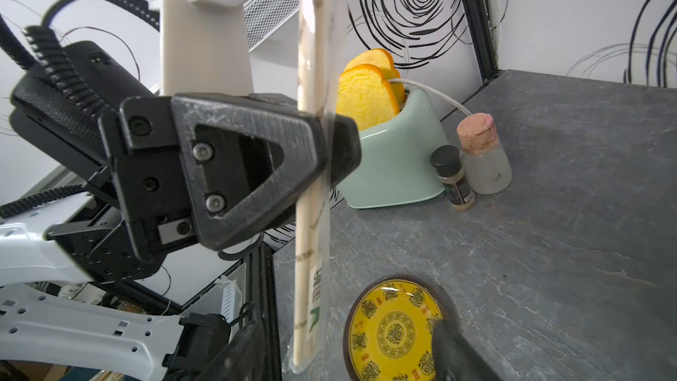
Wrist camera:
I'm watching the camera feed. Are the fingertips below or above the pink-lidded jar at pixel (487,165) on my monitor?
The fingertips appear below the pink-lidded jar at pixel (487,165) in the picture.
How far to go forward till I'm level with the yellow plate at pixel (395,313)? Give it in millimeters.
Around 188 millimeters forward.
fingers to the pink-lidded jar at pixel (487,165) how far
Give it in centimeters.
The pink-lidded jar at pixel (487,165) is 36.1 centimeters away.
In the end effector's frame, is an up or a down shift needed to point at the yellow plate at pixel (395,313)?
In gripper coordinates, pointing straight at the yellow plate at pixel (395,313) requires the gripper to move down.
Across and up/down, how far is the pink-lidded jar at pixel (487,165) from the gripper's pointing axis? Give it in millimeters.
In the gripper's frame, pointing the fingers straight at the pink-lidded jar at pixel (487,165) calls for a shift of 206 millimeters right and 54 millimeters down.
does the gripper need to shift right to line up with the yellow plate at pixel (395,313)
Yes
